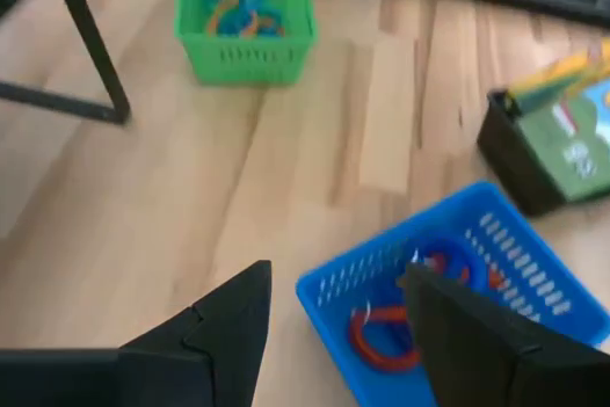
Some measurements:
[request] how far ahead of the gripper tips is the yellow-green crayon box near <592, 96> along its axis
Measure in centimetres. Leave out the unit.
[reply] 18.9
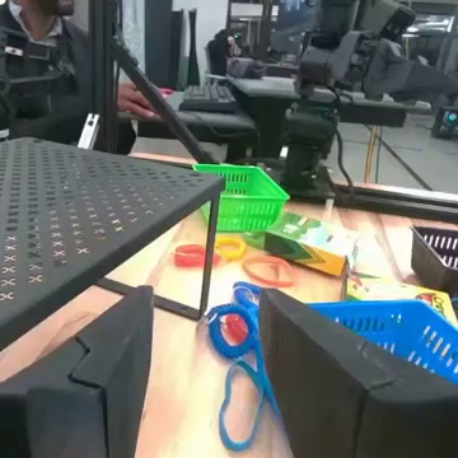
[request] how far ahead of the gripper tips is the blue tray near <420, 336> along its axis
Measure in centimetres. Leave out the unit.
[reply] 18.1
